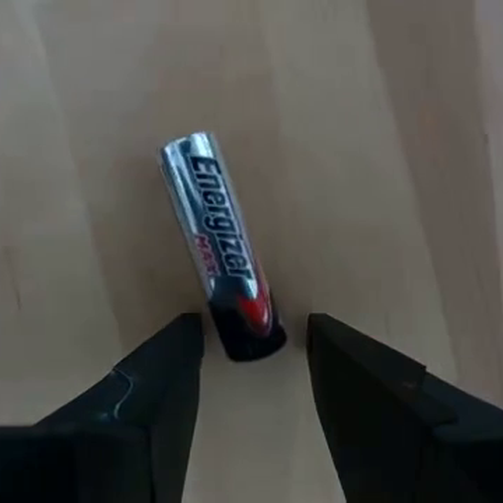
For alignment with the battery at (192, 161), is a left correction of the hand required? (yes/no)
yes
